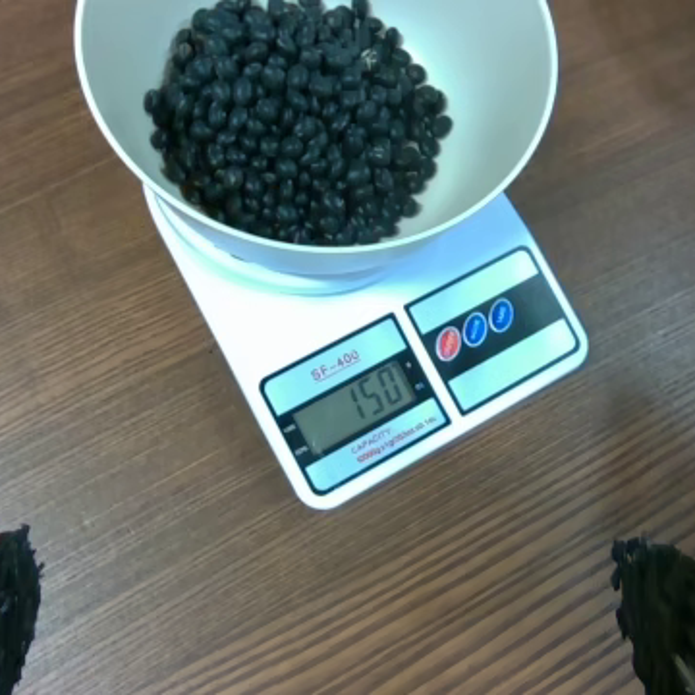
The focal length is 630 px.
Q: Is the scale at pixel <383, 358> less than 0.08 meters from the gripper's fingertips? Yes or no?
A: no
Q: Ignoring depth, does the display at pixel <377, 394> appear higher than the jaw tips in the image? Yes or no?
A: Yes.
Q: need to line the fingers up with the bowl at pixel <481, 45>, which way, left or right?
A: That's right.
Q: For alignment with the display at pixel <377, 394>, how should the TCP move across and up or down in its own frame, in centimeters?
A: You'd move 1.5 centimeters right and 6.6 centimeters down.
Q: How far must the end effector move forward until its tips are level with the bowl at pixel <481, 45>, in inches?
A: About 8.7 inches.
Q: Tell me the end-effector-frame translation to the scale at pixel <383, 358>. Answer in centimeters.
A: Go 1.8 centimeters right, 5.3 centimeters down and 17.5 centimeters forward.
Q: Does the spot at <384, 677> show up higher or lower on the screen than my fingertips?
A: In the picture, the spot at <384, 677> appears lower than the fingertips.
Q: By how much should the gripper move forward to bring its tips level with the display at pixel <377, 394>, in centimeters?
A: About 16.6 centimeters along the axis.
